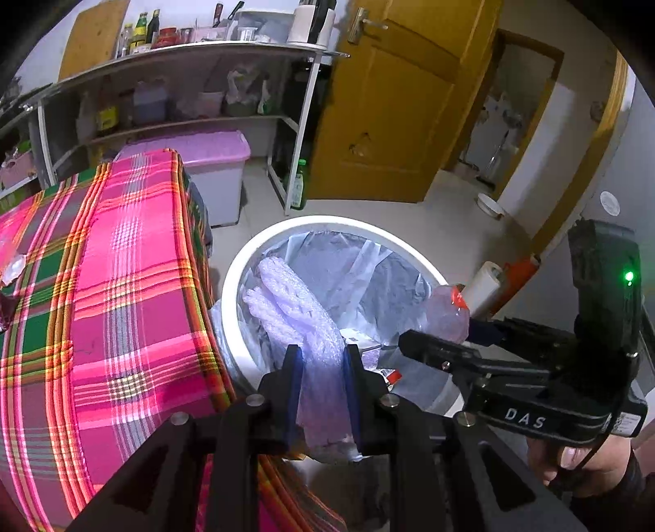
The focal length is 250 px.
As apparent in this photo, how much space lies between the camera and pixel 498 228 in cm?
170.1

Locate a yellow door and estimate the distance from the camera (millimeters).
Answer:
(389,115), 951 millimeters

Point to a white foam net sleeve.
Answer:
(303, 311)

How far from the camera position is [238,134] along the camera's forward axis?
849 mm

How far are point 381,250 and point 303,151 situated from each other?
909mm

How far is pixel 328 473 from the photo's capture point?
0.490m

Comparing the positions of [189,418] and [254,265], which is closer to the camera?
[189,418]

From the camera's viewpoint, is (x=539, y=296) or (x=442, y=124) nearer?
(x=539, y=296)

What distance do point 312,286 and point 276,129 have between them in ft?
3.749

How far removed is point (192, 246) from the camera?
0.201 meters

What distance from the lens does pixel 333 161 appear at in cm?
106.4

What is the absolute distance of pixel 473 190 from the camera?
7.203 ft

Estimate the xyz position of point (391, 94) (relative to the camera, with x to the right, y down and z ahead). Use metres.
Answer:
(0.298, -0.863, 0.859)

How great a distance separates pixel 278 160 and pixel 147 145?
0.656 m

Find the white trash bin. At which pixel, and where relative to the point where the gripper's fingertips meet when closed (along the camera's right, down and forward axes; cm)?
[328, 223], offset (0.4, -10.8, 15.7)

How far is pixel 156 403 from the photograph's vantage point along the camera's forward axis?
0.341 ft

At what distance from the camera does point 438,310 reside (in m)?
0.175

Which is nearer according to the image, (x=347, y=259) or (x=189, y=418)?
(x=189, y=418)

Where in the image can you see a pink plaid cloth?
[102,287]

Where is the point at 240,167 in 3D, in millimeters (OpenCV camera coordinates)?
(-289, -404, 758)

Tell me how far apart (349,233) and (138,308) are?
0.791 feet
